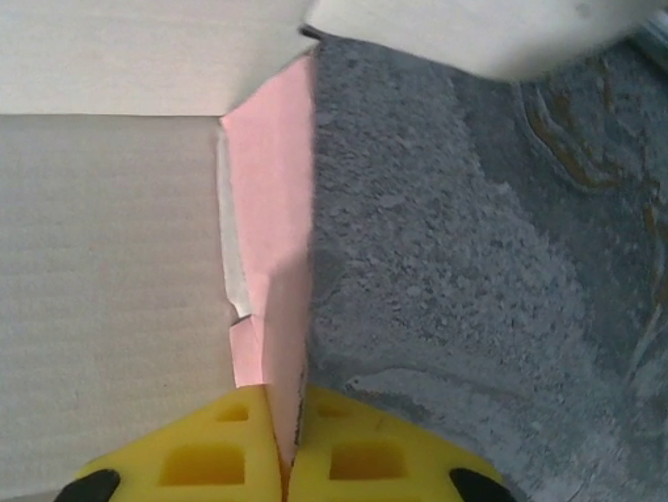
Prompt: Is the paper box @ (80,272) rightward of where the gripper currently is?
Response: No

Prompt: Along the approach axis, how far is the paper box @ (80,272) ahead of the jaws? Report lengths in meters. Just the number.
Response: 0.010

